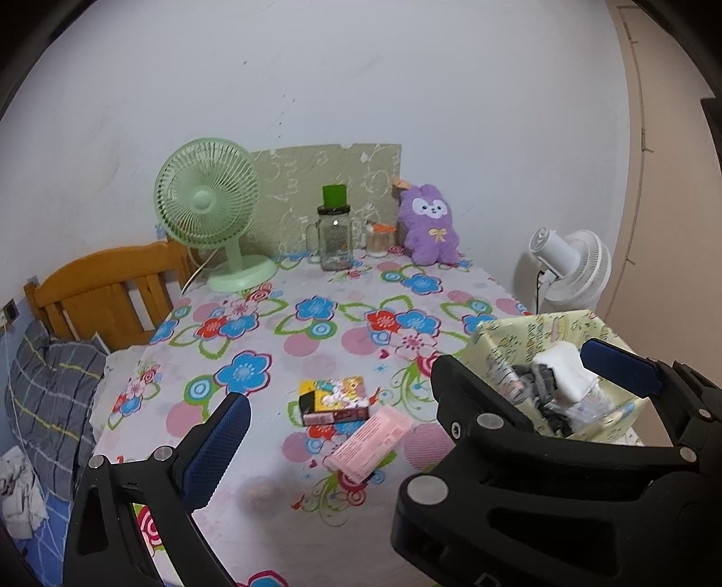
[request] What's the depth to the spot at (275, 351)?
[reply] roughly 15.2 in
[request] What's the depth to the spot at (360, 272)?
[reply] roughly 23.7 in
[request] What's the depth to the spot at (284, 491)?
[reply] roughly 8.4 in
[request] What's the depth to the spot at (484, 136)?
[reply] roughly 24.1 in
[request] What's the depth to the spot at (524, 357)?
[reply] roughly 11.5 in
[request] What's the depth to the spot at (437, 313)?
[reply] roughly 18.1 in
